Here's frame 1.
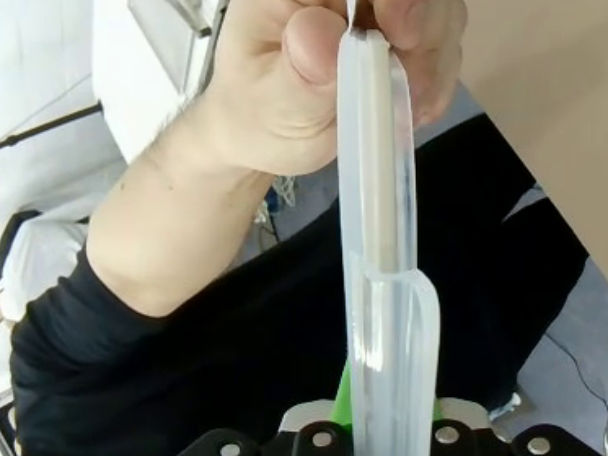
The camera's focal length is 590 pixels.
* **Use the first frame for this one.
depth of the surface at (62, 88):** 2.51 m.
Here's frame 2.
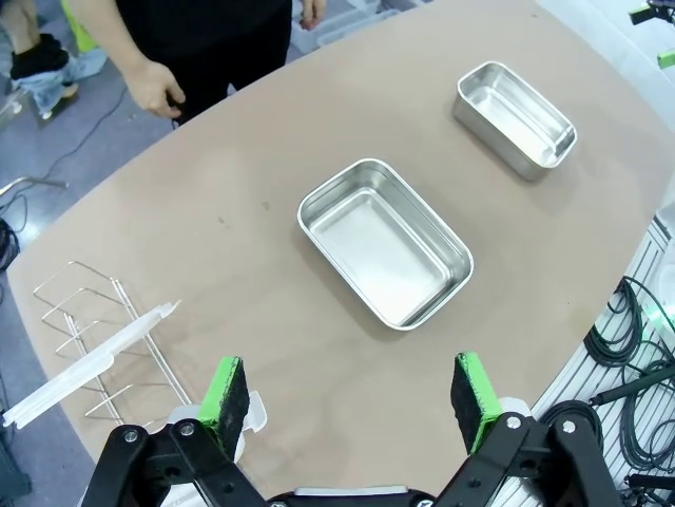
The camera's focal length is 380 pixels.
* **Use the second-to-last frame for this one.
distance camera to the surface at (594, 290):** 1.64 m.
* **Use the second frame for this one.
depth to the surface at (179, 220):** 0.46 m.
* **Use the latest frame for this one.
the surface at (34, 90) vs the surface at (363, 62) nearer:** The surface at (363, 62).
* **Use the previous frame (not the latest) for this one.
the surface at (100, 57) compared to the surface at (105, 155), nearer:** The surface at (100, 57).
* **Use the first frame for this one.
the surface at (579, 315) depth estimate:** 1.73 m.
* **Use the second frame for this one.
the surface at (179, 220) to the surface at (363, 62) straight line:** 0.38 m.
